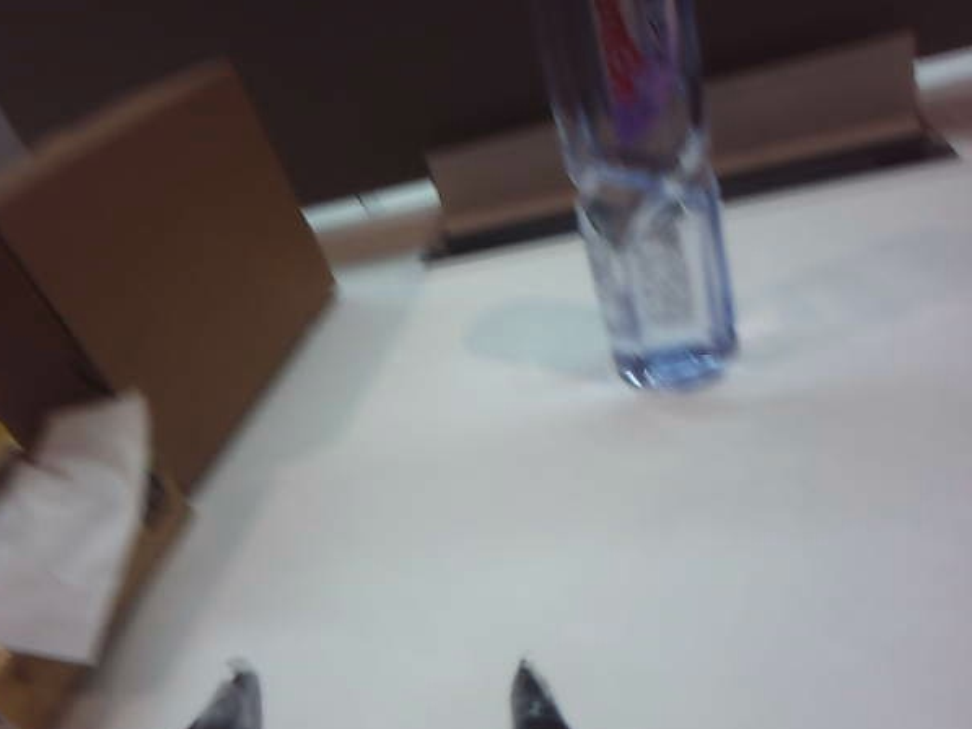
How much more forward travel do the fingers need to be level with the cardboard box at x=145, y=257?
314 mm
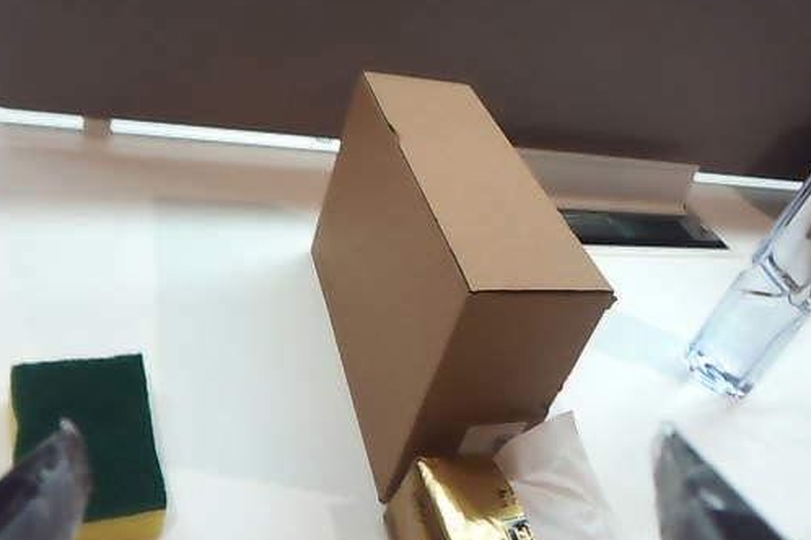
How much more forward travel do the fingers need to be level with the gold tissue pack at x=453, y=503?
192 mm
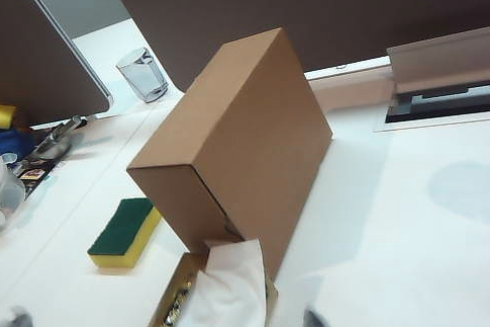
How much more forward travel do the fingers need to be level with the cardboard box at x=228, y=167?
295 mm
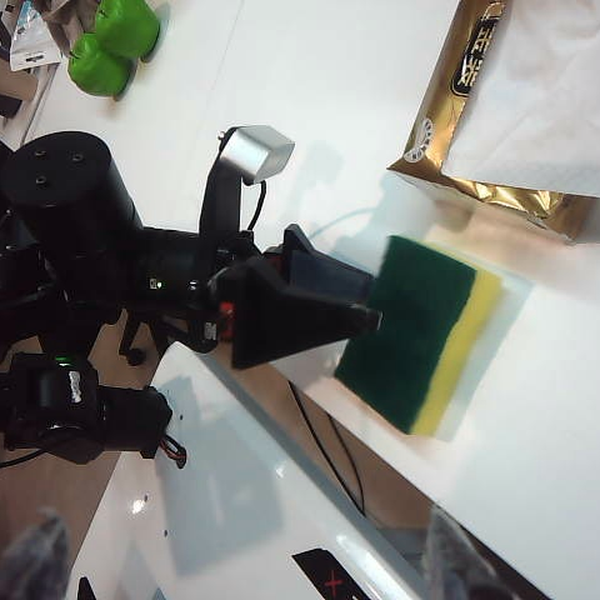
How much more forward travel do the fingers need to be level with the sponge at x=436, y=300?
213 mm
